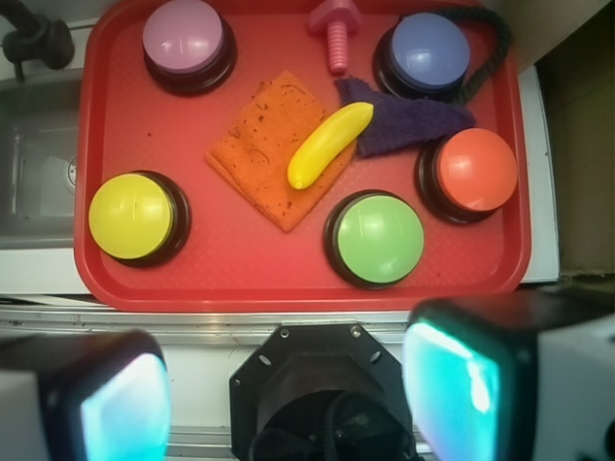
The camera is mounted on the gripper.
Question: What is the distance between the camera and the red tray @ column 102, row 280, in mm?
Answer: About 261 mm.

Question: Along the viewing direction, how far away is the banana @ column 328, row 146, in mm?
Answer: About 256 mm from the camera.

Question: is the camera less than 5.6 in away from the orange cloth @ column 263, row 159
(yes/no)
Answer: no

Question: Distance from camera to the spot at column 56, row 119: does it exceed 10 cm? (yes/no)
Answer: yes

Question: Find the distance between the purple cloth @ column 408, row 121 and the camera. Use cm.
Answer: About 27.8 cm from the camera.

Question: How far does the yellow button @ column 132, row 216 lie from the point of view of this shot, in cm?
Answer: Looks like 24.4 cm.

